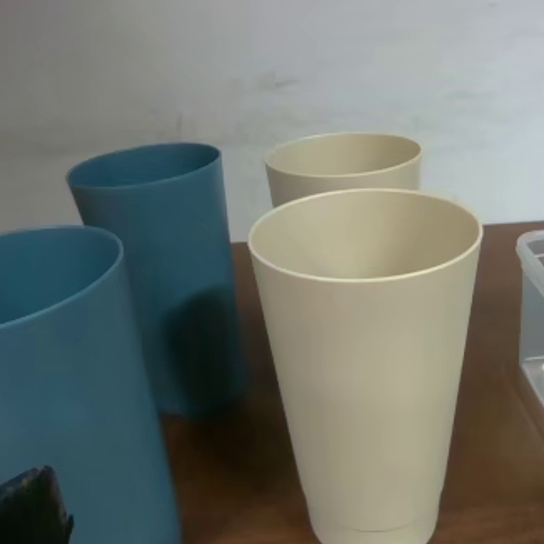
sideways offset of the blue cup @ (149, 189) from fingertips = left: 9.4 cm
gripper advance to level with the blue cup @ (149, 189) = 20.8 cm
